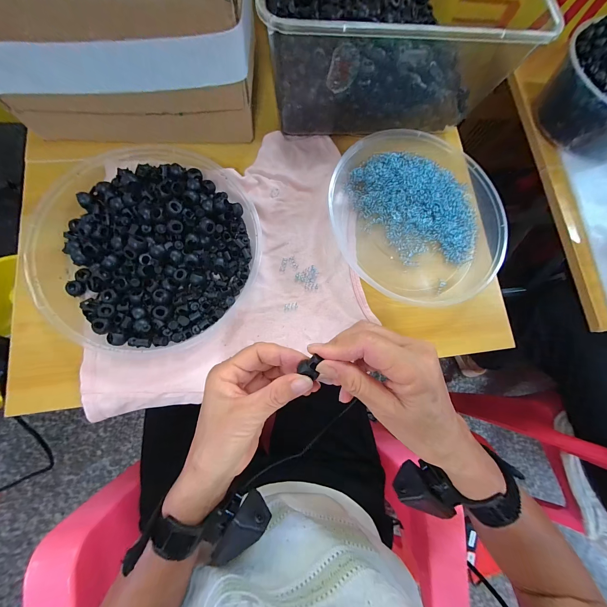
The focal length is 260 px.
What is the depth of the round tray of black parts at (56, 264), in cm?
29.1
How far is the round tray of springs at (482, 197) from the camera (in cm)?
33.2
